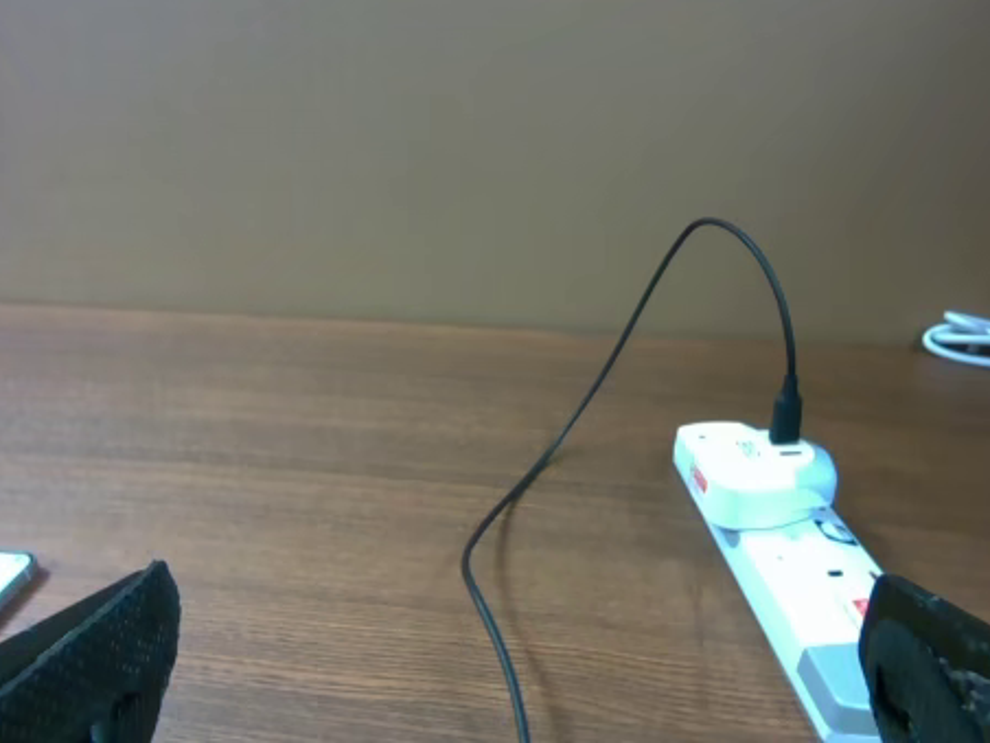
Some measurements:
**Question:** If the white adapter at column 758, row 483 were moved to the opposite side of the gripper, would it then be to the right of the gripper from the camera's view?
**Answer:** No

**Question:** To come at the white adapter from its side facing away from the gripper, should you approach it from its right or left, in the camera's view?
**Answer:** Right

